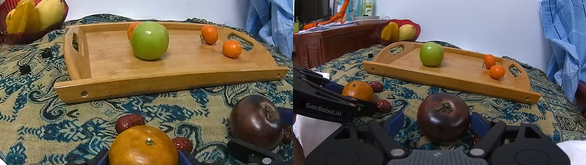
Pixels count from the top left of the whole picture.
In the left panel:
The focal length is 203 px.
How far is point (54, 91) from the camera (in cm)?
24.1
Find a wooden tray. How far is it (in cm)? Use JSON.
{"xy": [119, 84], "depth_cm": 22.5}
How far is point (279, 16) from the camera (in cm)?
57.7
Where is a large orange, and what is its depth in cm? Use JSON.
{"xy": [144, 158], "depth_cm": 12.9}
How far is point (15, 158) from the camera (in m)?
0.161
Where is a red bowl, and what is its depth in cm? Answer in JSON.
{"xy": [11, 32], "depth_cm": 38.9}
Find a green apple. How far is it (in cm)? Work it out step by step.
Position in the image: (149, 41)
Opposite edges: (129, 41), (169, 41)
Size in the image = 169 - 129 = 40 px
Real size: about 6.0 cm
Distance from the camera = focal length * real size / size in the image = 203 * 6.0 / 40 = 30.4 cm
